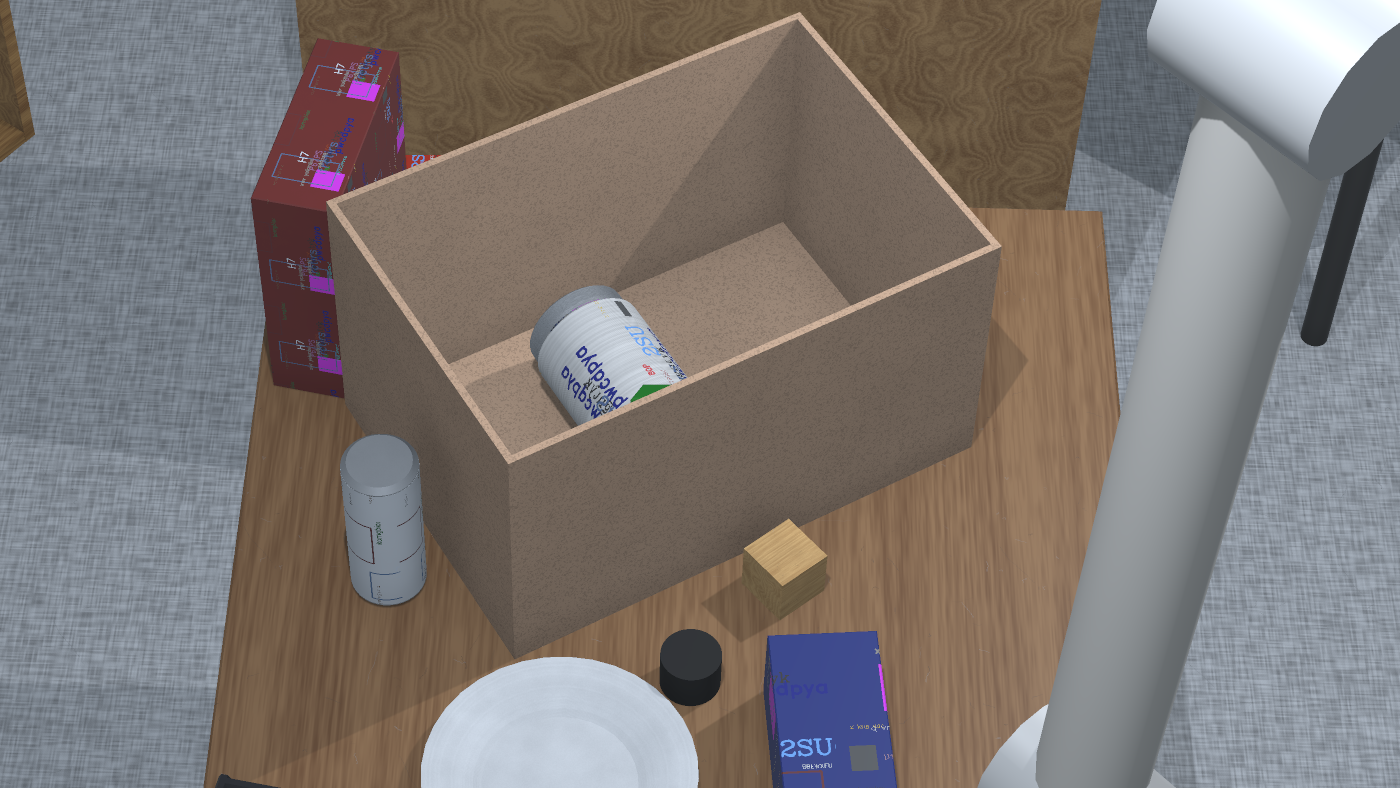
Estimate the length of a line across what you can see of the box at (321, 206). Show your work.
Real size: about 25.9 cm
Edges: (274, 384), (365, 46)
Apparent size = sqrt((365 - 274)^2 + (384 - 46)^2) = 350 px
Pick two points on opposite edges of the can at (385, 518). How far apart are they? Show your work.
Real size: about 5.2 cm
Edges: (345, 522), (422, 516)
Apparent size = sqrt((422 - 345)^2 + (522 - 516)^2) = 77 px
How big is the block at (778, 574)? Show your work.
Real size: about 5.6 cm
Edges: (756, 597), (812, 541)
Apparent size = sqrt((812 - 756)^2 + (597 - 541)^2) = 79 px
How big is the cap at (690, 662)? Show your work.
Real size: about 5.2 cm
Edges: (690, 629), (690, 705)
Apparent size = 705 - 629 = 76 px
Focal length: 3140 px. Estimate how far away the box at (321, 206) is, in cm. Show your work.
Distance = focal length * real size / apparent size = 3140 * 25.9 / 350 = 232.4 cm
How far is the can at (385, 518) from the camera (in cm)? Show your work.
Distance = focal length * real size / apparent size = 3140 * 5.2 / 77 = 212.1 cm
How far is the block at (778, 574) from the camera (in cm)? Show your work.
Distance = focal length * real size / apparent size = 3140 * 5.6 / 79 = 222.6 cm
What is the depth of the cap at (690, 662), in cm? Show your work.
Distance = focal length * real size / apparent size = 3140 * 5.2 / 76 = 214.8 cm
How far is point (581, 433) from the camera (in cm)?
202.0
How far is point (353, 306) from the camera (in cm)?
218.2
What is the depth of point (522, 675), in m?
2.14
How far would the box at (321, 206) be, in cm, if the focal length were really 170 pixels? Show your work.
Distance = focal length * real size / apparent size = 170 * 25.9 / 350 = 12.6 cm
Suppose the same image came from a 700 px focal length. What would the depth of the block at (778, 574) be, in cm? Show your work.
Distance = focal length * real size / apparent size = 700 * 5.6 / 79 = 49.6 cm
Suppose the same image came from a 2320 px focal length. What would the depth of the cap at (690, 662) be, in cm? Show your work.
Distance = focal length * real size / apparent size = 2320 * 5.2 / 76 = 158.7 cm
